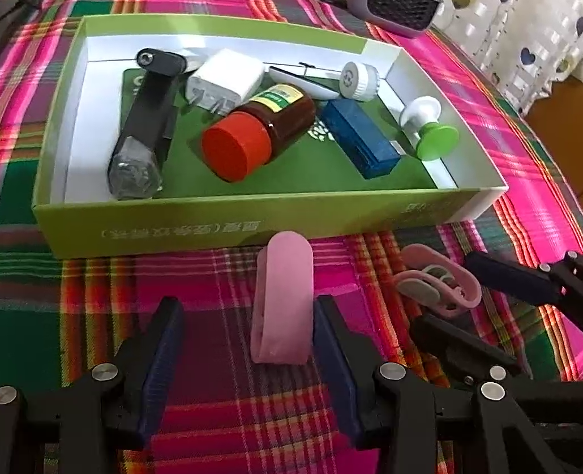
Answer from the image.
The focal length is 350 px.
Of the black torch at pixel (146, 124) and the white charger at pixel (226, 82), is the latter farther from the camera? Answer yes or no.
yes

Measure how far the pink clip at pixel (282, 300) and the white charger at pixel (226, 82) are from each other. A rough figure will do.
12 centimeters

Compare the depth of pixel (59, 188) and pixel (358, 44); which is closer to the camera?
pixel (59, 188)

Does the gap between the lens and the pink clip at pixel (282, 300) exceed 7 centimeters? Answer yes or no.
yes

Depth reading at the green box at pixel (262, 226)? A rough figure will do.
13 centimeters

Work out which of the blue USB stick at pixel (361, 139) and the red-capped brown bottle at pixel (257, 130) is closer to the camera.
the red-capped brown bottle

